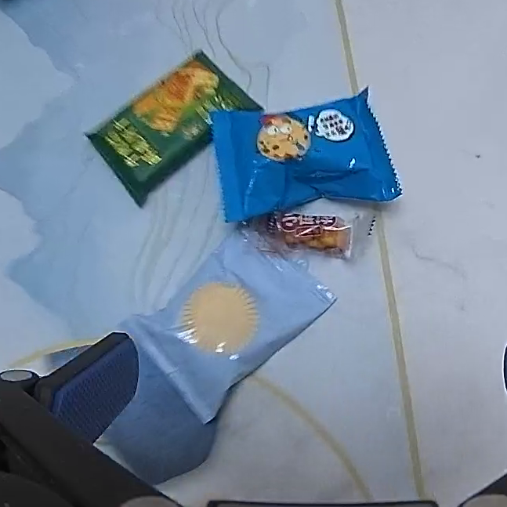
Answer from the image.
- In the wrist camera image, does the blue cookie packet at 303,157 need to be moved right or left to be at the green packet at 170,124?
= left
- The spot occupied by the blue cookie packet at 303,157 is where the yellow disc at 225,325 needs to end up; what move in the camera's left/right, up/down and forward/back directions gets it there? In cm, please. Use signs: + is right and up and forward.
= [3.6, 7.9, 1.4]
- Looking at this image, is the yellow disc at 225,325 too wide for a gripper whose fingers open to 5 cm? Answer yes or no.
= No
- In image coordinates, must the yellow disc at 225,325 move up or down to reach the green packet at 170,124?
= up
